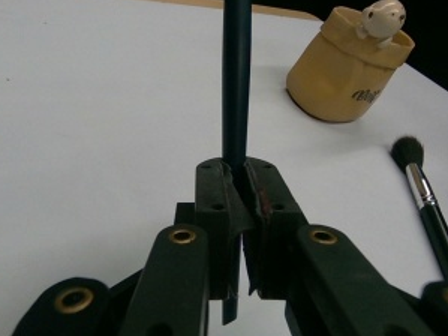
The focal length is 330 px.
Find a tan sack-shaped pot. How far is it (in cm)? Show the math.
Pixel: (342, 69)
Endpoints: (312, 42), (380, 90)
Apparent size = sqrt((380 - 312)^2 + (90 - 42)^2) = 83 px
Physical size ≈ 7.2 cm
Distance = focal length * physical size / apparent size = 330 * 7.2 / 83 = 28.6 cm
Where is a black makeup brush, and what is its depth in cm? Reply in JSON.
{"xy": [406, 152], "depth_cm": 27.2}
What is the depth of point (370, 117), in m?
0.33
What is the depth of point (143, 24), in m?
0.32
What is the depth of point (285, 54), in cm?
38.7
